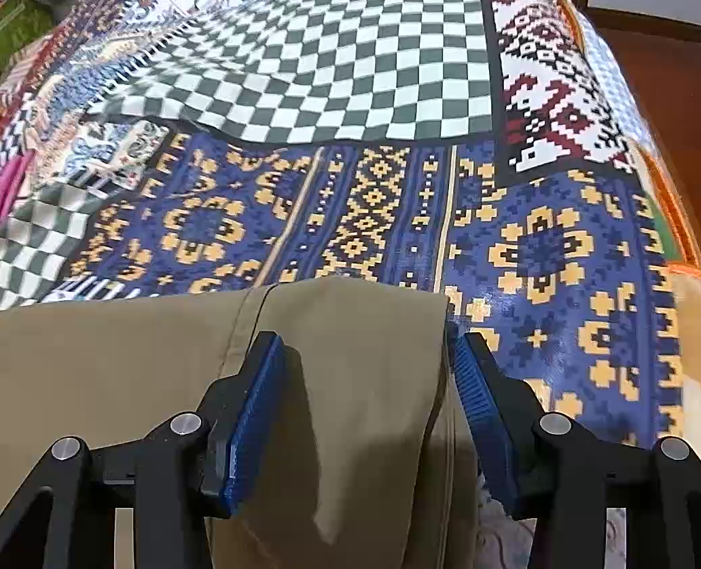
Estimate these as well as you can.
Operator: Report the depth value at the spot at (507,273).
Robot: 153 mm
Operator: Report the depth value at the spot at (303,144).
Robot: 228 mm
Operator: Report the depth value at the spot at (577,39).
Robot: 227 mm
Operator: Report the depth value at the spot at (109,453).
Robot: 73 mm
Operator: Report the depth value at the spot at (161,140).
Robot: 224 mm
